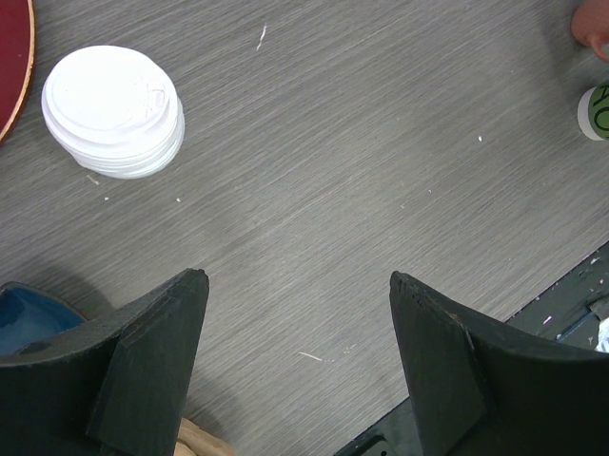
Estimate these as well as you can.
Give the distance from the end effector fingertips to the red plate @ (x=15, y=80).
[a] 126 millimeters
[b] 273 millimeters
b
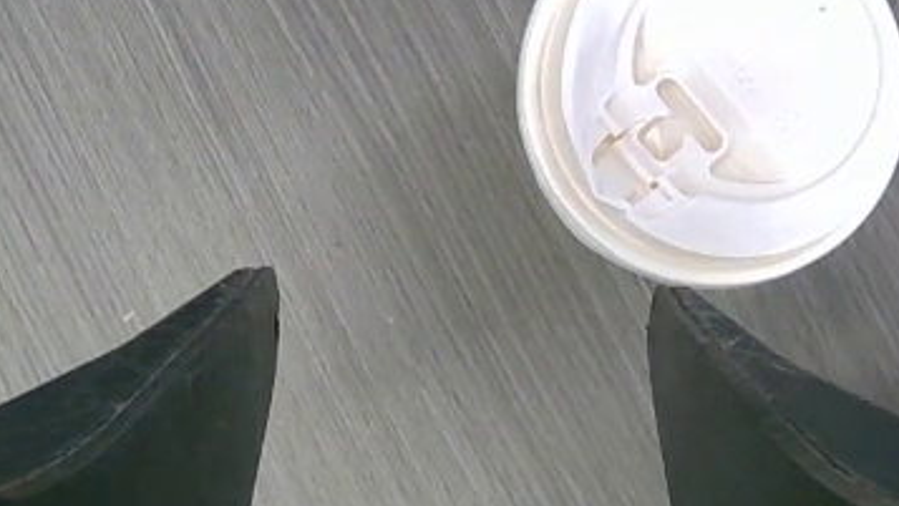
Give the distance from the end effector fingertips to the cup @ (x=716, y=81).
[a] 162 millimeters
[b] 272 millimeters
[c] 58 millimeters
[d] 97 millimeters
d
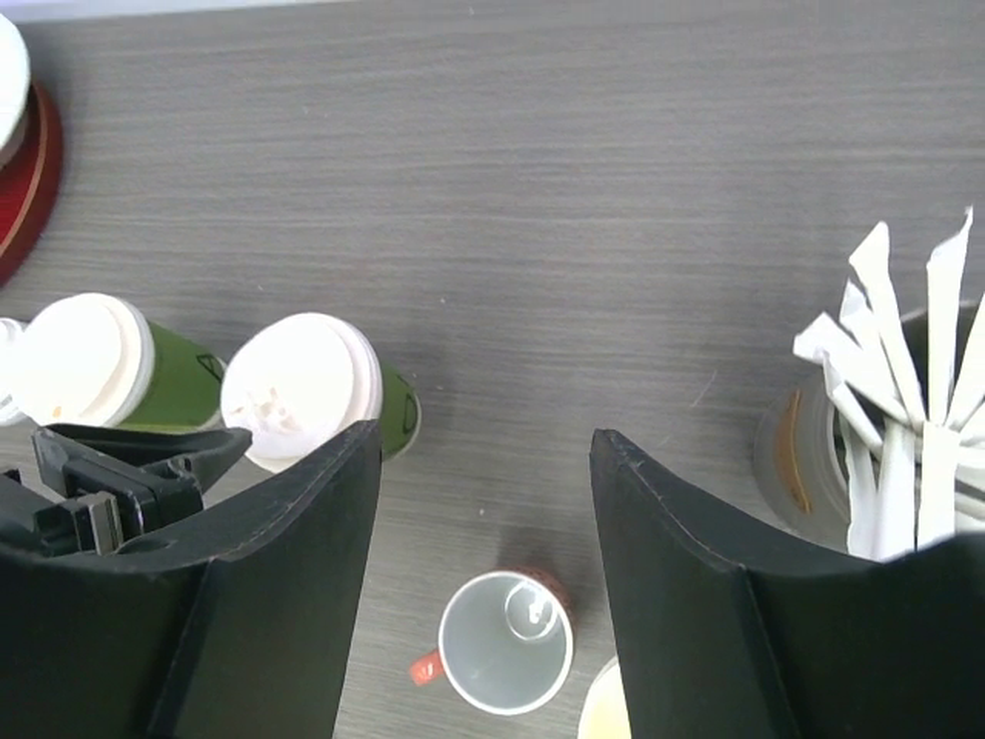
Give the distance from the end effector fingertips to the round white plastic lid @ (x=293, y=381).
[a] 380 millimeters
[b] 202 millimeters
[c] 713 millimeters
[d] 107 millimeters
b
